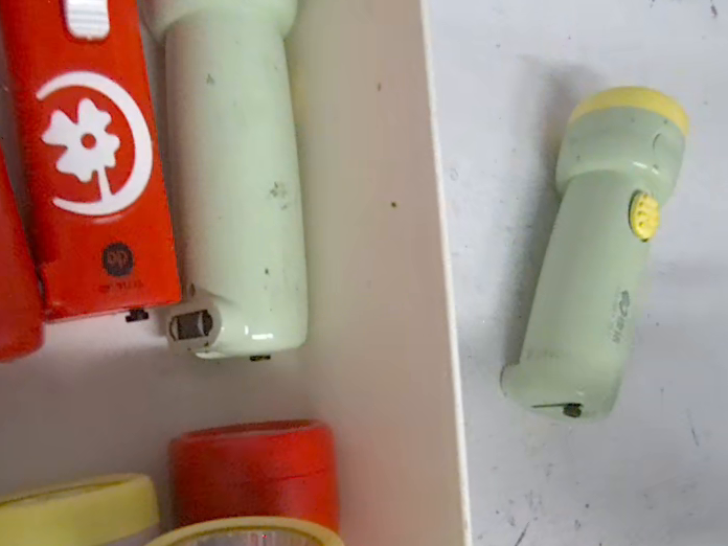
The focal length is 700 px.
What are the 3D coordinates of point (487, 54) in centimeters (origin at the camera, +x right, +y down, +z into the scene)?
(4.9, -8.2, 31.5)

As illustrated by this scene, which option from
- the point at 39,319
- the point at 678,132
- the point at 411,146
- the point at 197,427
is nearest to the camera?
the point at 39,319

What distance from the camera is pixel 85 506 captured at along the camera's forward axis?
0.454 feet

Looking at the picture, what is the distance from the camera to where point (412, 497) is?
0.547 feet

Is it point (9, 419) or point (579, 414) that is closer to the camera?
point (9, 419)

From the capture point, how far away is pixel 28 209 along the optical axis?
167 mm

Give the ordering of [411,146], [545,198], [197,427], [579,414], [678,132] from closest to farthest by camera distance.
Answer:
[411,146] < [197,427] < [579,414] < [678,132] < [545,198]

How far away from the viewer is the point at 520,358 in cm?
27.6

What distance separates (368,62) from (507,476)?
0.16m

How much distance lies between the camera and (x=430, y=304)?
0.554 feet

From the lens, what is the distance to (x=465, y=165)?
0.29m

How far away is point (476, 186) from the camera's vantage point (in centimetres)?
29.6

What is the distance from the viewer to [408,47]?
18.2 centimetres

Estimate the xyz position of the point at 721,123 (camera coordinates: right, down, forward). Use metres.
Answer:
(0.184, -0.069, 0.411)

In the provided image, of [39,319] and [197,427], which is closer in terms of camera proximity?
[39,319]

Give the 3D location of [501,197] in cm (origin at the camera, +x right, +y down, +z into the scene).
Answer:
(5.4, -2.7, 30.3)

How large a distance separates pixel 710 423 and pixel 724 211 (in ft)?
0.35

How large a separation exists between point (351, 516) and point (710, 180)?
29.4 centimetres

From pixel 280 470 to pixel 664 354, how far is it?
0.24 metres

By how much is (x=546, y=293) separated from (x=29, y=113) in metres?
0.19

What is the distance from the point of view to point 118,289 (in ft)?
0.55

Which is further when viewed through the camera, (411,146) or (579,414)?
(579,414)

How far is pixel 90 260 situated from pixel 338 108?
7.8 centimetres
